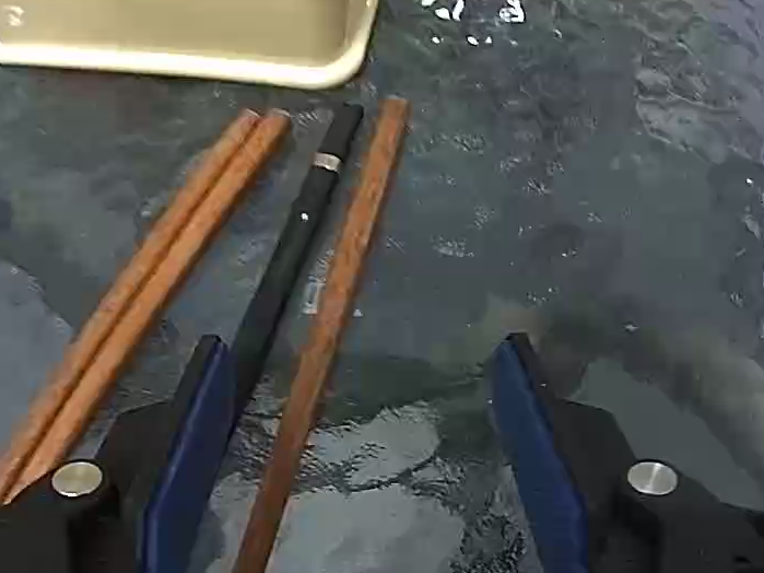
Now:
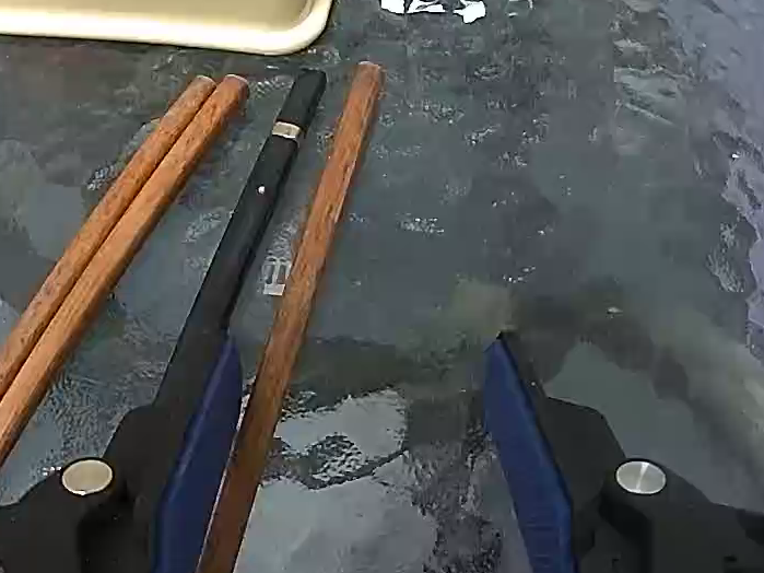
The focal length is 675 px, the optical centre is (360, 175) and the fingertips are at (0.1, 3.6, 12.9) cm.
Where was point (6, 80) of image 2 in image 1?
[59, 111]
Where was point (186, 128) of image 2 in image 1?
[233, 159]
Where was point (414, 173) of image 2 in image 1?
[446, 200]
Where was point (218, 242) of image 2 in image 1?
[265, 265]
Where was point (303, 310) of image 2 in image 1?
[334, 326]
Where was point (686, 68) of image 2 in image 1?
[705, 96]
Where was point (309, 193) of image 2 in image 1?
[343, 219]
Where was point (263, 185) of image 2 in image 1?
[306, 212]
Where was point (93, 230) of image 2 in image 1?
[147, 254]
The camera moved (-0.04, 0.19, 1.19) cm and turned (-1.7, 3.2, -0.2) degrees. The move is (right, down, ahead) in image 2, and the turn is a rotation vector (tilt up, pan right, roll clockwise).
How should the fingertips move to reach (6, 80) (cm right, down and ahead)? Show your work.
Match in image 1: (59, 111)
Lens distortion: too large to triangulate
Estimated depth ≈ 17.6 cm
Right of the camera ≈ -10.3 cm
Down from the camera ≈ -2.8 cm
Offset = (right, down, depth) − fingertips = (-10.3, -2.8, 17.6) − (0.1, 3.6, 12.9) = (-10.4, -6.4, 4.7) cm
Between the fingers? no
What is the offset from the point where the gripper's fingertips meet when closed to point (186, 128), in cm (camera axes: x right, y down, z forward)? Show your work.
Match in image 1: (233, 159)
Lens distortion: too large to triangulate
Estimated depth ≈ 15.8 cm
Right of the camera = (x − centre x) × depth / focal length = (186 − 360) × 15.8 / 675 = -4.1 cm
Down from the camera = (y − centre y) × depth / focal length = (128 − 175) × 15.8 / 675 = -1.1 cm
Offset = (right, down, depth) − fingertips = (-4.1, -1.1, 15.8) − (0.1, 3.6, 12.9) = (-4.2, -4.7, 2.9) cm
Between the fingers? no
